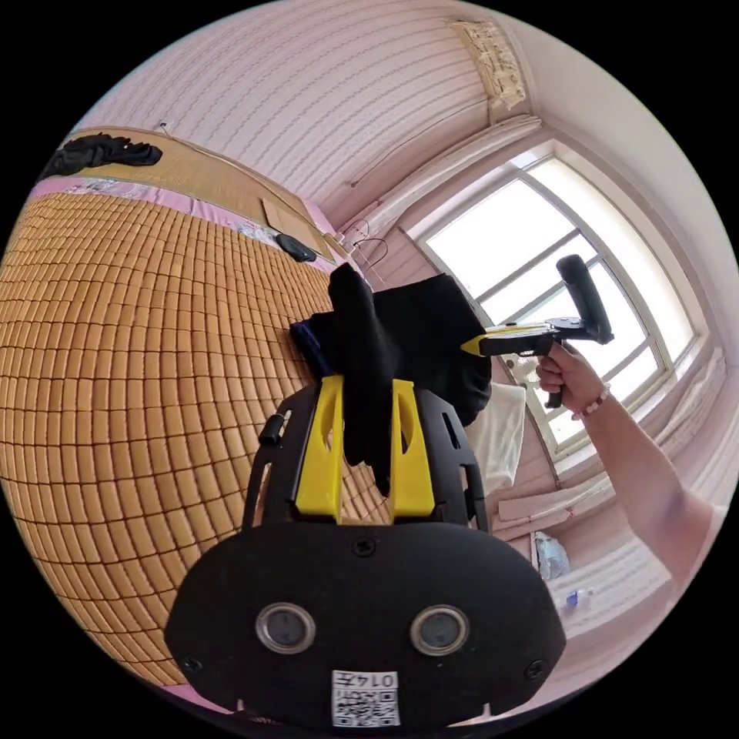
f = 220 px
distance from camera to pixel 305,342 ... 0.458 m
